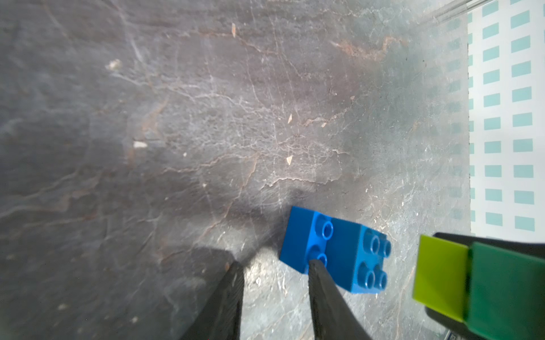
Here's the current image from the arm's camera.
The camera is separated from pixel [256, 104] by 10.7 cm.
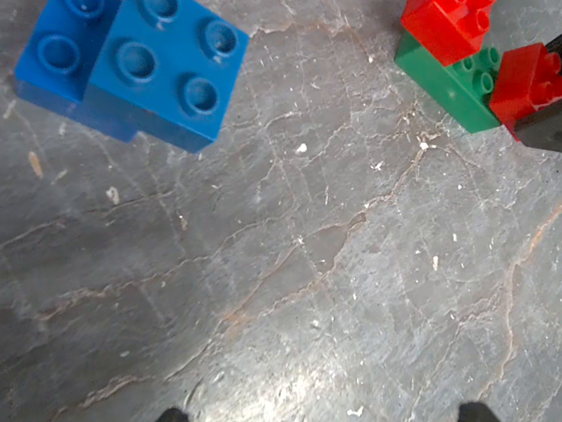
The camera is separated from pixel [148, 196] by 14.0 cm.
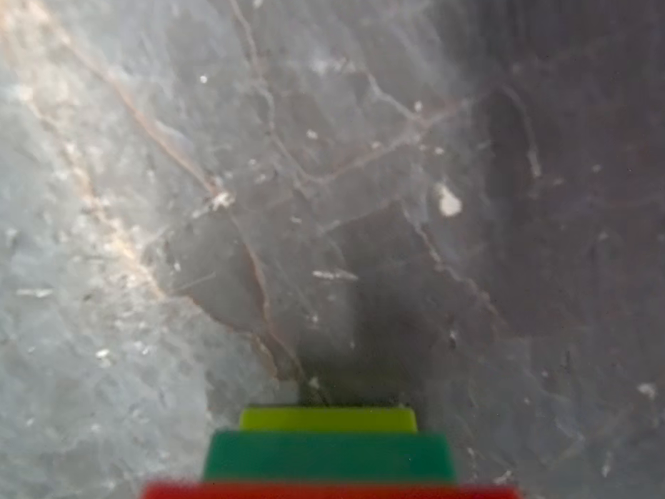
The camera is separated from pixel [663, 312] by 8.8 cm.
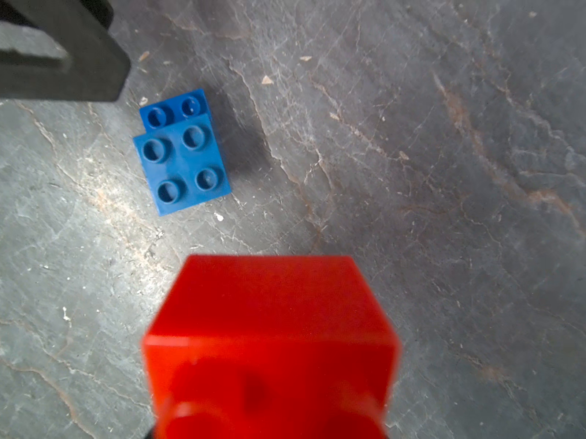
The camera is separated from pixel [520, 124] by 16.5 cm.
